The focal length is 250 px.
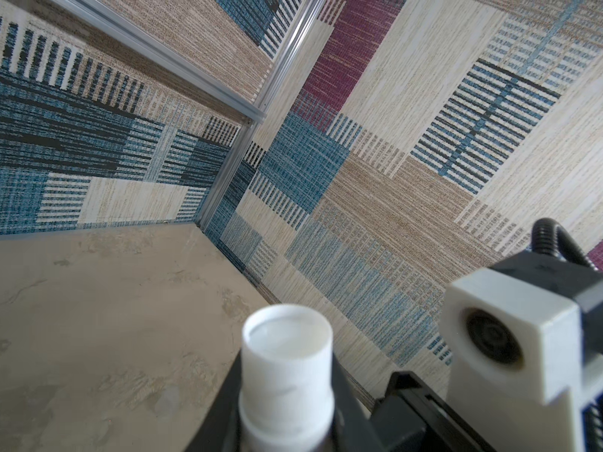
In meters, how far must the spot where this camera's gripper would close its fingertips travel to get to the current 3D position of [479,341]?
0.08

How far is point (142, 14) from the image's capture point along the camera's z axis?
39.6 cm

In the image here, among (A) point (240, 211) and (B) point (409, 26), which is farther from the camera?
(A) point (240, 211)

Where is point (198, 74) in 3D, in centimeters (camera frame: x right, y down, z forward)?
(-20.5, -28.0, 48.0)

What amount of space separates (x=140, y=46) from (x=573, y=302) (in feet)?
1.73

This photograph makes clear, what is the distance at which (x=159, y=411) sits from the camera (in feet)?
1.16

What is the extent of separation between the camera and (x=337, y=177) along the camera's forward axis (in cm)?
67.1

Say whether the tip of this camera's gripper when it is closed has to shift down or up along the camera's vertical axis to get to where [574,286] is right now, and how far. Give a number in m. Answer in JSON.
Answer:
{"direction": "up", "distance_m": 0.030}

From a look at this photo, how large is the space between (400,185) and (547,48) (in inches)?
13.24

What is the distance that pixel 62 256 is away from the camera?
434 millimetres

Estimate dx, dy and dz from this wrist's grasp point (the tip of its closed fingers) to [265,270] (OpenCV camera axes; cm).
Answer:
(-10.7, 7.9, 68.5)

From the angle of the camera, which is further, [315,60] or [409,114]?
[315,60]

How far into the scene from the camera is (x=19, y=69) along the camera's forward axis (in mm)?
327

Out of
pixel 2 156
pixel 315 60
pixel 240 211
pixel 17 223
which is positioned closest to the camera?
pixel 2 156

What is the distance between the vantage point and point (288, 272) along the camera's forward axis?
749 mm

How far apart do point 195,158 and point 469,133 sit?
66.2 centimetres

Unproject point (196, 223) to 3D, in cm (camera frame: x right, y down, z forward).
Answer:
(-35.6, -1.0, 83.6)

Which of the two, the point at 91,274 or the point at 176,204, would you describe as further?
the point at 176,204

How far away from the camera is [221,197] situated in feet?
2.69

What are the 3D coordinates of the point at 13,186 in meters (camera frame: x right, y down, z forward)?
(-0.487, -0.062, 0.395)

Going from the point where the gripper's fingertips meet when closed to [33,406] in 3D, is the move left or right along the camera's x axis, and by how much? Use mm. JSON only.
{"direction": "left", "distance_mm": 301}

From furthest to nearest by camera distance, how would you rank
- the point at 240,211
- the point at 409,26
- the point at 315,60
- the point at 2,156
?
1. the point at 240,211
2. the point at 315,60
3. the point at 409,26
4. the point at 2,156

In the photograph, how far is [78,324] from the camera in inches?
14.59

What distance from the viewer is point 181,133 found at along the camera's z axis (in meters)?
0.60

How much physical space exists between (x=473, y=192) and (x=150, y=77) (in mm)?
695

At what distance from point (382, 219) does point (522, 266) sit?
1.790ft

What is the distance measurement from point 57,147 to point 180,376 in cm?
42.6
